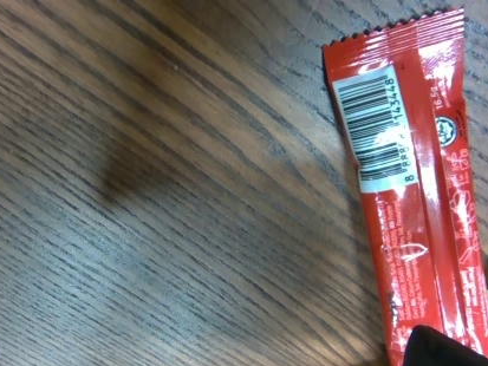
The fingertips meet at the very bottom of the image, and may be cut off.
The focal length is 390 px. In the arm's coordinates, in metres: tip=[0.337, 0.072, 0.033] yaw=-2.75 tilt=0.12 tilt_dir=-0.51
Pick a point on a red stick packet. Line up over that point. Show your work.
Red stick packet: pixel (396, 65)
Spot straight below the gripper: (200, 269)
Gap right in the picture ≈ 0.052 m
Gap up in the picture ≈ 0.067 m
Picture right, in the arm's axes = (cos(yaw), sin(yaw)) = (cos(-2.75), sin(-2.75)) = (-0.924, -0.382)
Picture up, in the arm's axes = (-sin(yaw), cos(yaw)) = (0.382, -0.924)
Move = gap right × picture right + gap up × picture up = 0.052 × (-0.924, -0.382) + 0.067 × (0.382, -0.924) = (-0.022, -0.082) m
Goal = tip + move = (0.337, 0.072) + (-0.022, -0.082) = (0.315, -0.010) m
Length of the move = √((-0.022)² + (-0.082)²) = 0.085 m
Lined up already (within 0.02 m)? 0.085 ≥ 0.02, so no
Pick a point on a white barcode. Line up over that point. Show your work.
White barcode: pixel (372, 110)
Spot straight below the gripper: (200, 269)
Gap right in the picture ≈ 0.047 m
Gap up in the picture ≈ 0.055 m
Picture right, in the arm's axes = (cos(yaw), sin(yaw)) = (cos(-2.75), sin(-2.75)) = (-0.924, -0.382)
Picture up, in the arm's axes = (-sin(yaw), cos(yaw)) = (0.382, -0.924)
Move = gap right × picture right + gap up × picture up = 0.047 × (-0.924, -0.382) + 0.055 × (0.382, -0.924) = (-0.022, -0.069) m
Goal = tip + move = (0.337, 0.072) + (-0.022, -0.069) = (0.315, 0.003) m
Length of the move = √((-0.022)² + (-0.069)²) = 0.072 m
Lined up already (within 0.02 m)? 0.072 ≥ 0.02, so no
